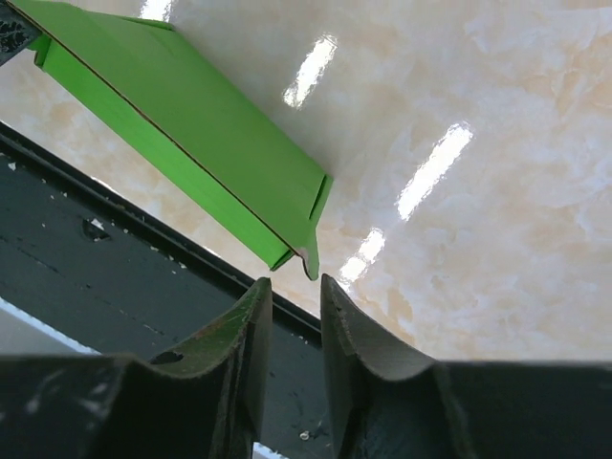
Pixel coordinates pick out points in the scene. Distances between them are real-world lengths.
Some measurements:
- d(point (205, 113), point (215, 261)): 5.1 in.
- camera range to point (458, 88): 7.9 in.
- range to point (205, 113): 6.2 in.
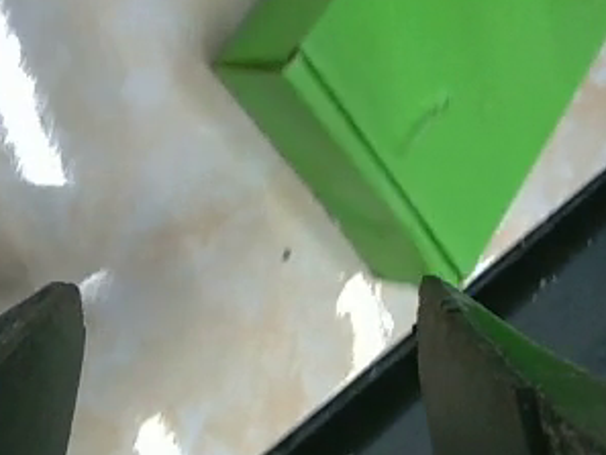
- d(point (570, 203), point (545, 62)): 3.7 in.
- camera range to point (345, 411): 8.9 in.
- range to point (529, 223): 10.5 in.
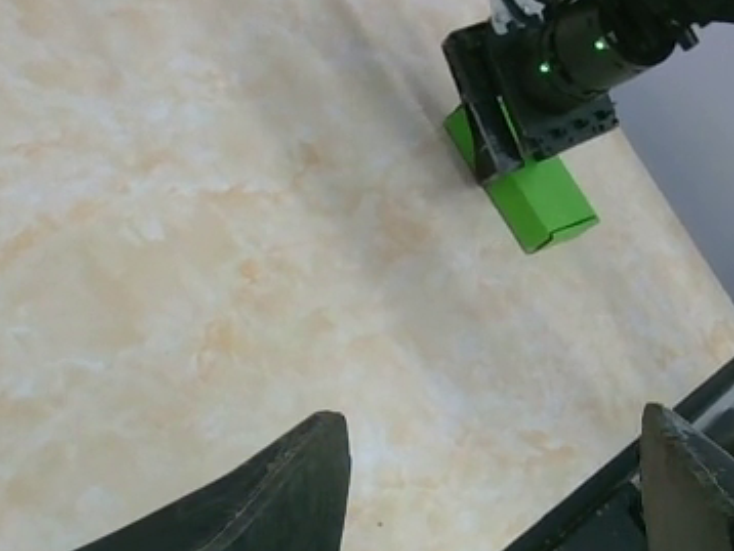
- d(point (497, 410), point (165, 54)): 11.8 in.
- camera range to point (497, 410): 20.1 in.
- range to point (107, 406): 14.8 in.
